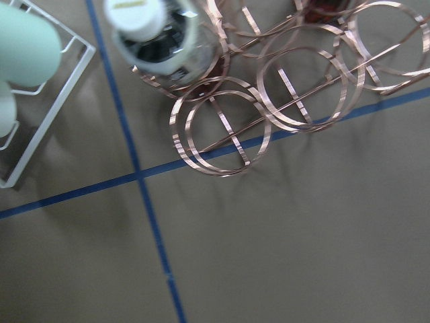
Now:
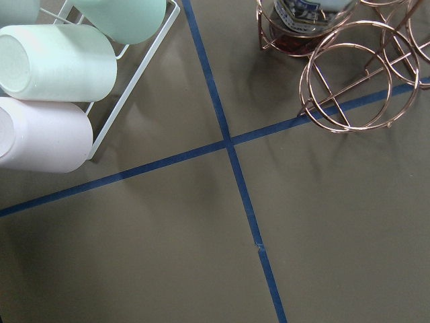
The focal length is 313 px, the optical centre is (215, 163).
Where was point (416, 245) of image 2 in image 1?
[311, 278]
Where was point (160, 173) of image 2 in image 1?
[76, 203]
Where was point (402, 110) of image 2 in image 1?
[296, 150]
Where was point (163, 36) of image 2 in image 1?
[79, 73]
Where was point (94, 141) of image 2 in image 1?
[12, 171]
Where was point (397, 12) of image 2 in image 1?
[291, 58]
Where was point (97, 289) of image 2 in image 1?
[17, 312]
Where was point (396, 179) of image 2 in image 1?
[291, 214]
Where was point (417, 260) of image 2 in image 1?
[312, 291]
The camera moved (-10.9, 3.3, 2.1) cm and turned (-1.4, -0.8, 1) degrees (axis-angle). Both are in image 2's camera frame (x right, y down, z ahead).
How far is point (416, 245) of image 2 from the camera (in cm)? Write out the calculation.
Same point in image 1: (311, 278)
Lens distortion: small
With the camera's turn undone = (311, 278) rotated by (1.4, 0.8, -1) degrees = (317, 268)
Shift in x = 317 - 416 = -99 px
Pixels from centre = 317 - 215 = 102 px
Depth = (focal length * move right - pixels from centre * move ahead) / shift = (313 * (-10.9) - 102 * 2.1) / (-99) = (-3411.7 - 214.2) / (-99) = -3625.9 / (-99) = 36.6 cm
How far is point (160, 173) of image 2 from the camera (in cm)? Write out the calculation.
Same point in image 1: (76, 203)
Lens distortion: small
With the camera's turn undone = (76, 203) rotated by (1.4, 0.8, -1) degrees = (82, 197)
Shift in x = 82 - 160 = -78 px
Pixels from centre = 82 - 215 = -133 px
Depth = (focal length * move right - pixels from centre * move ahead) / shift = (313 * (-10.9) - (-133) * 2.1) / (-78) = (-3411.7 - (-279.3)) / (-78) = -3132.4 / (-78) = 40.2 cm
